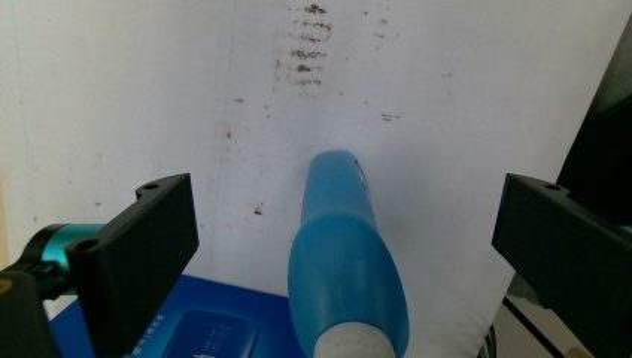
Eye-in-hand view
For this image, determine the depth of the bottle at (343, 261). In millimetres, please. Digits only.

137

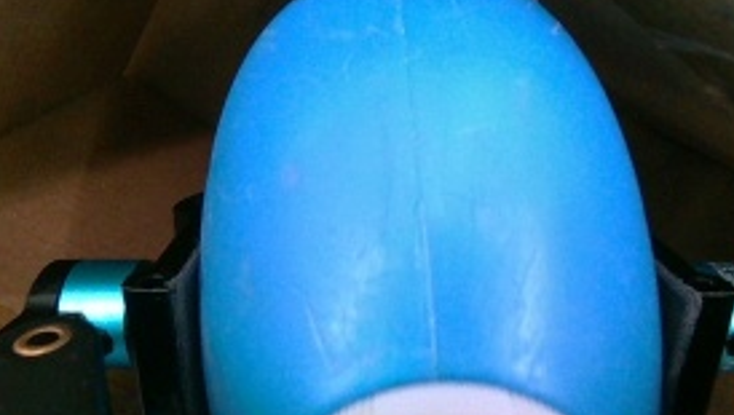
For this image, determine the depth of the spot at pixel (68, 137). In millimetres, please. Digits only.

148

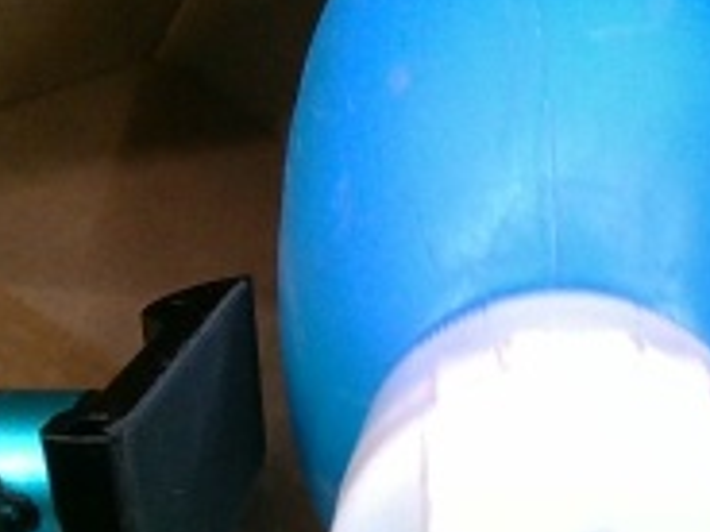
For this image, determine the depth of the blue egg-shaped bulb at (546, 144). In millimetres, please. Digits only.

71

